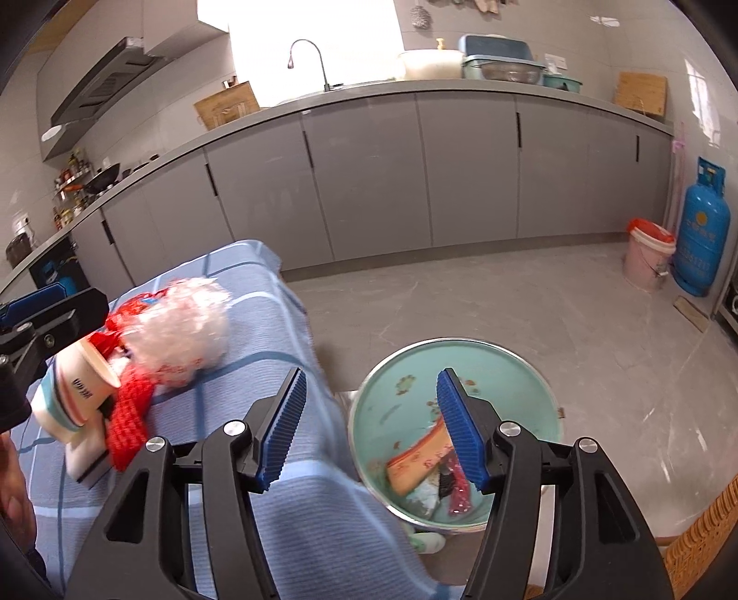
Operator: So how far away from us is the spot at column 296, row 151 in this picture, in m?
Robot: ~0.936 meters
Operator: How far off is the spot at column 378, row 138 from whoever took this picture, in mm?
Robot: ~916 millimeters
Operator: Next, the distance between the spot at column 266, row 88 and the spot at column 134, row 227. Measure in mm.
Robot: ~1029 millimeters
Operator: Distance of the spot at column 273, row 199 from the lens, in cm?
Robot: ~104.7 centimeters
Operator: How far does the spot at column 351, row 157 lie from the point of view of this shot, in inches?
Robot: ~37.8 inches
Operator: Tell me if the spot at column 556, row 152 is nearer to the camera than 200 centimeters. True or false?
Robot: True
